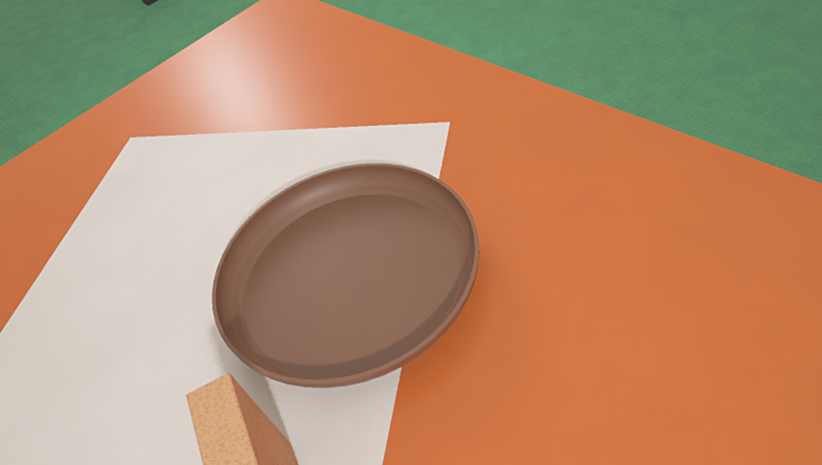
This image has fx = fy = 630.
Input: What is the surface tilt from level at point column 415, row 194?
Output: 41°
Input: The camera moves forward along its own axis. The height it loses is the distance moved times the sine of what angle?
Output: 48°
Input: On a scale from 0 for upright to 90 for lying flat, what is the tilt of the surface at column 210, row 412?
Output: 90°
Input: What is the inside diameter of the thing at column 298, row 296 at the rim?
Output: 18cm
